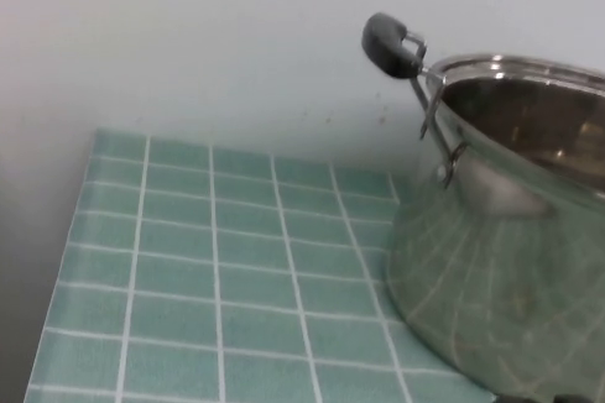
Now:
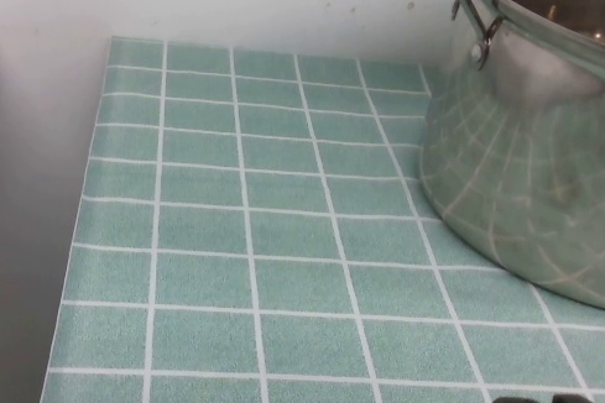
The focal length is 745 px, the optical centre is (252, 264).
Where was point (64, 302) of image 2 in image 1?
[32, 386]
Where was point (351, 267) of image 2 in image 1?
[317, 365]
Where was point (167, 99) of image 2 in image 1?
[147, 191]
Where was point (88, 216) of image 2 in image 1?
[62, 301]
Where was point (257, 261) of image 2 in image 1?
[226, 354]
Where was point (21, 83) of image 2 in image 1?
[5, 166]
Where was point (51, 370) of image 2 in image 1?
out of view
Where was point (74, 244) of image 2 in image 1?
[46, 328]
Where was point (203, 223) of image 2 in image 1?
[175, 313]
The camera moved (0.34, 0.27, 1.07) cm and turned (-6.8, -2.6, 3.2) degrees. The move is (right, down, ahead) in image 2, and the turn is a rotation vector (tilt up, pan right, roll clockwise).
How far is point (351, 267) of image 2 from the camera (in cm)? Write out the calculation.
Match in image 1: (317, 365)
Lens distortion: small
Without the rotation = (317, 365) rotated by (6.8, 2.6, -3.2) degrees = (354, 272)
Shift in y = 272 − 267 = 5 px, too small to triangulate
Depth ≈ 38.8 cm
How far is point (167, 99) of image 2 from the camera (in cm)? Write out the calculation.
Match in image 1: (147, 191)
Lens distortion: small
Without the rotation = (147, 191) rotated by (6.8, 2.6, -3.2) degrees = (173, 106)
Shift in y = 106 − 99 = 7 px, too small to triangulate
Depth ≈ 50.4 cm
